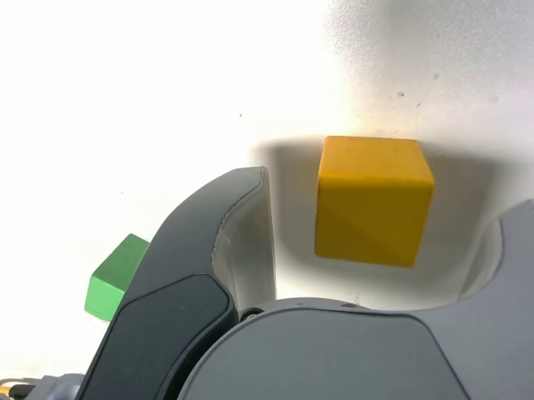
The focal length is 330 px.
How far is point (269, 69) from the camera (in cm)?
14.0
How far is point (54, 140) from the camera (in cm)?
18.8
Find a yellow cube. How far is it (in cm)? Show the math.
Position in the image: (375, 189)
Opposite edges: (317, 194), (429, 205)
Span in the image = sqrt((429 - 317)^2 + (205 - 194)^2) = 113 px
True span: about 3.8 cm
Depth = focal length * true span / span in the image = 330 * 3.8 / 113 = 11.1 cm
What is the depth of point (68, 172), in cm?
19.8
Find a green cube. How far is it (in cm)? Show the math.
Position in the image: (112, 277)
Opposite edges: (93, 314), (133, 234)
Span in the image = sqrt((133 - 93)^2 + (314 - 234)^2) = 89 px
True span: about 5.4 cm
Depth = focal length * true span / span in the image = 330 * 5.4 / 89 = 20.0 cm
